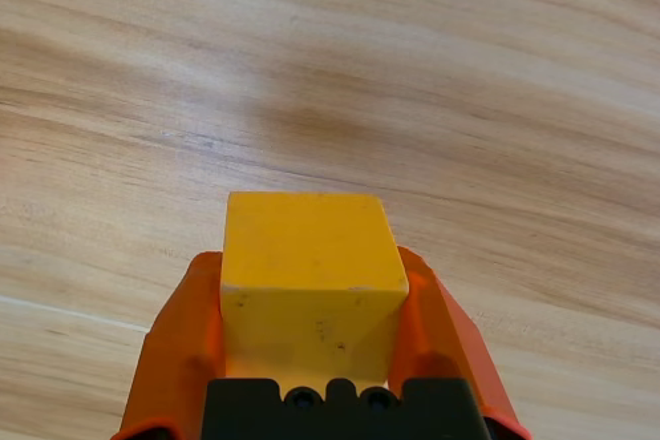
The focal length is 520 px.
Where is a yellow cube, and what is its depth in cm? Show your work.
Position in the image: (312, 273)
Opposite edges: (221, 291), (408, 291)
Span in pixels = 408 - 221 = 187 px
Real span ≈ 4.0 cm
Depth = focal length · real span / span in pixels = 520 · 4.0 / 187 = 11.1 cm
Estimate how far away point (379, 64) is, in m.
0.204
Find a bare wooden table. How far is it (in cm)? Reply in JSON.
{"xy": [454, 68], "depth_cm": 20.4}
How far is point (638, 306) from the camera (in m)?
0.248
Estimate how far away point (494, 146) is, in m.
0.217
